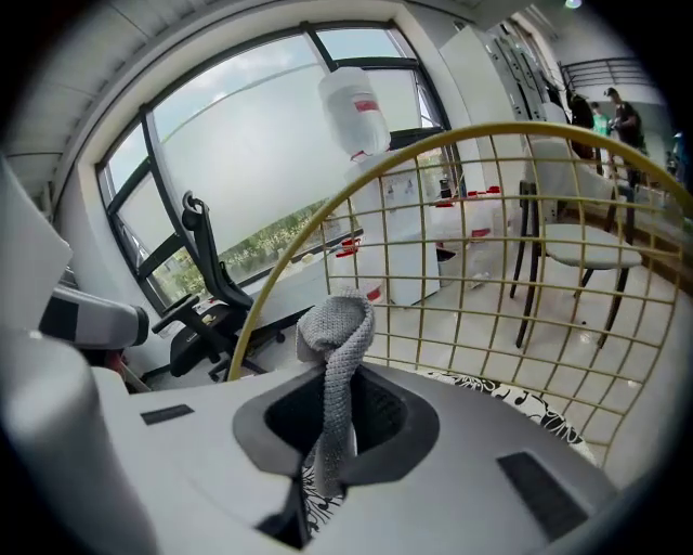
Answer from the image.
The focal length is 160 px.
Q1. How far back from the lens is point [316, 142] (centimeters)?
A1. 103.7

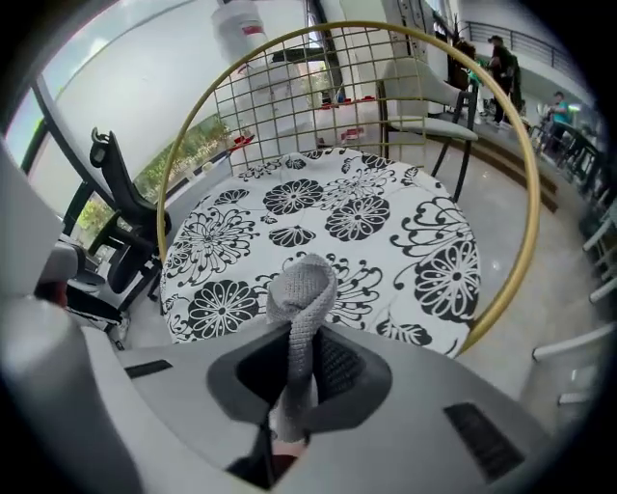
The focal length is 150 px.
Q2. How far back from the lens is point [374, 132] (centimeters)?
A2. 109.9

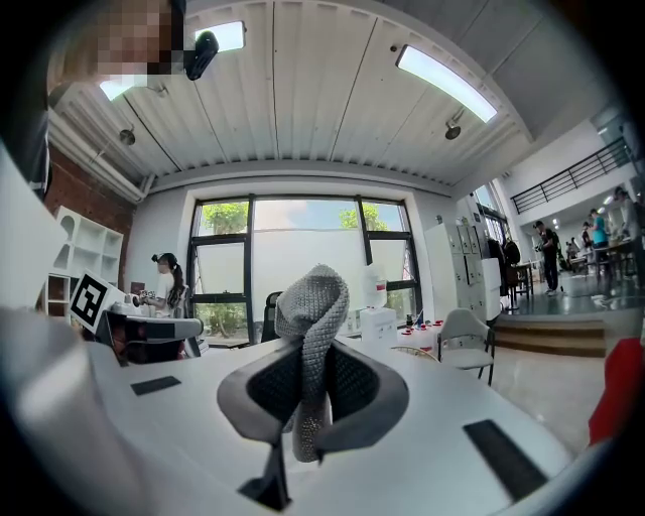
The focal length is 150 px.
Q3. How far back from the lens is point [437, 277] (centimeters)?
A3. 184.5

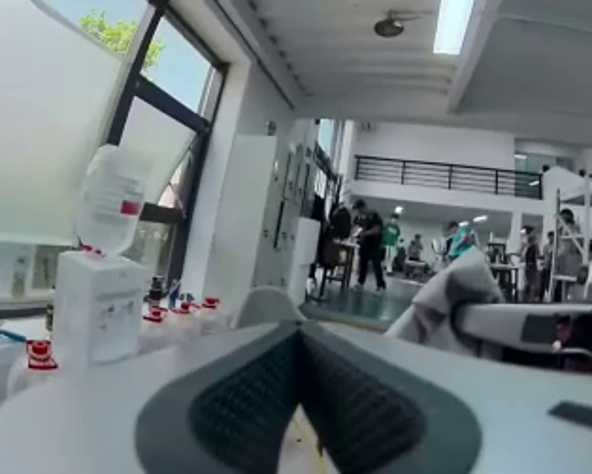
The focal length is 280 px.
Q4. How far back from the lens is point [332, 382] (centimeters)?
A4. 9.2

